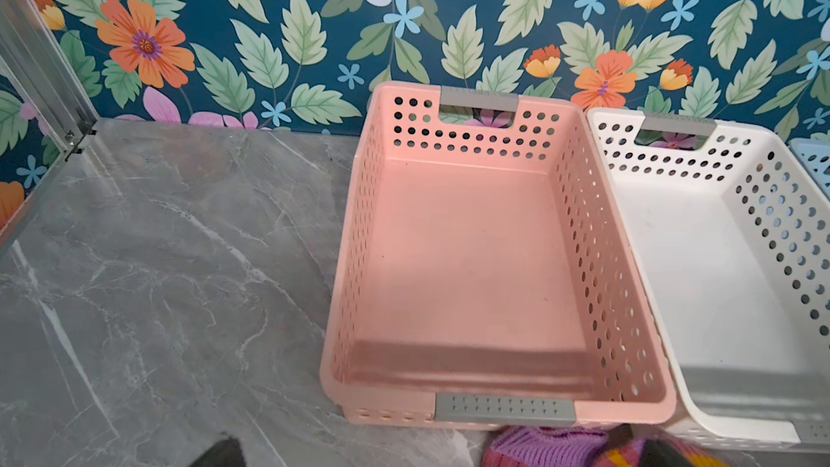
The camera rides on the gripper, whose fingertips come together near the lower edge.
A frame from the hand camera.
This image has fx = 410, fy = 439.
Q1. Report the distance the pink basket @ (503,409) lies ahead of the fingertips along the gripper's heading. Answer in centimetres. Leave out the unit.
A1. 9.7

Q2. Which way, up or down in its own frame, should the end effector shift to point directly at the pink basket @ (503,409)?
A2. down

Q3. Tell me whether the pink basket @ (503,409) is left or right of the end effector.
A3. right

